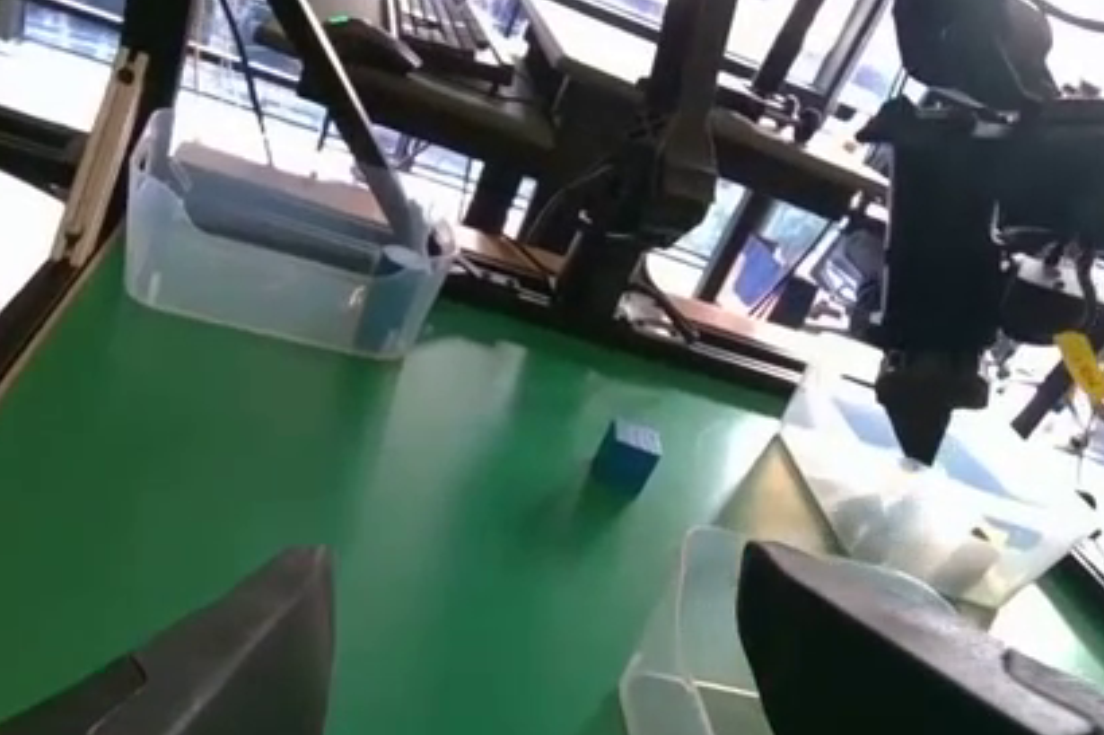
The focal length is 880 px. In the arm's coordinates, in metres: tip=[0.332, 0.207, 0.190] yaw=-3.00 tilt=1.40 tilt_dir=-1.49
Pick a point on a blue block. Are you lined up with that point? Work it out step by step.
Blue block: at (626, 461)
Spot straight below the gripper: below the image
Offset right in the image ≈ 0.146 m
Offset up in the image ≈ 0.355 m
Image right, in the arm's axes = (cos(yaw), sin(yaw)) = (cos(-3.00), sin(-3.00)) = (-0.990, -0.141)
Image up, in the arm's axes = (-sin(yaw), cos(yaw)) = (0.141, -0.990)
Move = offset right × image right + offset up × image up = 0.146 × (-0.990, -0.141) + 0.355 × (0.141, -0.990) = (-0.094, -0.372) m
Goal = tip + move = (0.332, 0.207) + (-0.094, -0.372) = (0.238, -0.165) m
Distance to move = √((-0.094)² + (-0.372)²) = 0.384 m
Lined up (within 0.02 m)? 0.384 ≥ 0.02, so no
